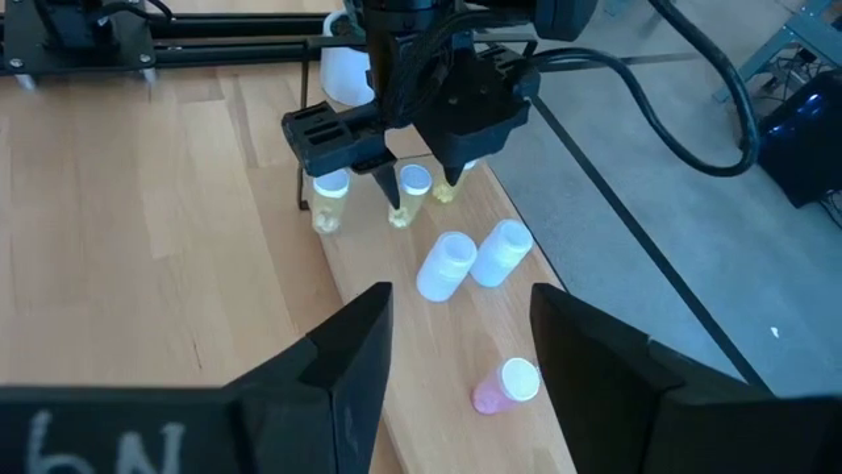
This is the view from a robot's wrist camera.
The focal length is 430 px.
<question>Packing a shelf left to right in the order shown in the photo, does the white bottle at pixel (507, 245) go in before or after the white ribbed cap at pixel (332, 184)?</question>
<answer>after</answer>
<question>If a person described the pink bottle at pixel (509, 386) as being to the left of the white ribbed cap at pixel (332, 184) here, did they get it right?</question>
<answer>no</answer>
<question>To make more packing room between the gripper and the pink bottle at pixel (509, 386), which direction should the pink bottle at pixel (509, 386) be pushed, as seen from the camera, right or left?</question>
<answer>right</answer>
